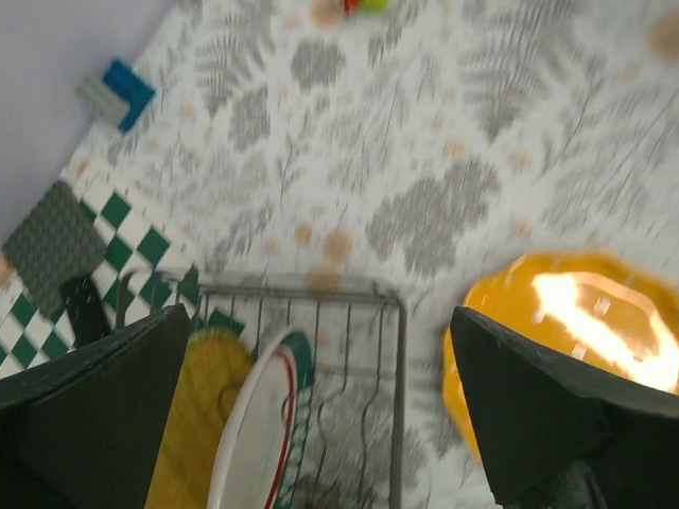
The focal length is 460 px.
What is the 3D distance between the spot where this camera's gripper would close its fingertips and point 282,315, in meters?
0.32

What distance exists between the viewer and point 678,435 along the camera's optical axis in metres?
0.06

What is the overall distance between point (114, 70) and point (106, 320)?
297mm

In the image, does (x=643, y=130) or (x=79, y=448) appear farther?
(x=643, y=130)

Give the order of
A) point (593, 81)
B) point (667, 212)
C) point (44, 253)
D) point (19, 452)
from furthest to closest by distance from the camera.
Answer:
point (44, 253), point (593, 81), point (667, 212), point (19, 452)

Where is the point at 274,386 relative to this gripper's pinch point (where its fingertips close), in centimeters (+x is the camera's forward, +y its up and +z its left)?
(21.0, -8.5, 4.4)

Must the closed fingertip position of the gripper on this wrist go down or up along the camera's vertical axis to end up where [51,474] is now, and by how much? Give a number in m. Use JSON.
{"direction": "down", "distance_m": 0.017}

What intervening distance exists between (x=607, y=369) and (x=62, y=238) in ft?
1.95

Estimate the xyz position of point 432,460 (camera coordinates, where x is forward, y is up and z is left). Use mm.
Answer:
(405, -184, -82)

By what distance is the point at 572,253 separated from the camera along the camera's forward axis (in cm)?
37.4

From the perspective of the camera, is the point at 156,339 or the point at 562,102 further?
the point at 562,102

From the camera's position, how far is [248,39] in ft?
1.66

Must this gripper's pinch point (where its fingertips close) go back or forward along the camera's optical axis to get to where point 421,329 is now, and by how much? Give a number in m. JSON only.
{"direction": "forward", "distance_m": 0.270}

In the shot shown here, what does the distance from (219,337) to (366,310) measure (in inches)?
5.48

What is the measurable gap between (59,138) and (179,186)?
18.0 centimetres

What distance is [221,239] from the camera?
491mm

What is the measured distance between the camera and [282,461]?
1.344 ft

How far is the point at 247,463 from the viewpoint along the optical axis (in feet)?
1.08

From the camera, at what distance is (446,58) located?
0.44 meters

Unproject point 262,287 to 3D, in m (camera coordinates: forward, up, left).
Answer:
(0.470, -0.035, 0.080)

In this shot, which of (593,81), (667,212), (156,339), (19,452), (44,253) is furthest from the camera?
(44,253)

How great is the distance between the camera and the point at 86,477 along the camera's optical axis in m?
0.09

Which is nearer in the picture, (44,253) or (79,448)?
(79,448)

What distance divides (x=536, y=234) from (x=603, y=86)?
137 mm

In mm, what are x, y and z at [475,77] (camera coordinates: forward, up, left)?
(426, 163, -125)

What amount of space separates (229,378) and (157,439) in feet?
0.99

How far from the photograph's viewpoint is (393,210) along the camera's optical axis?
437mm
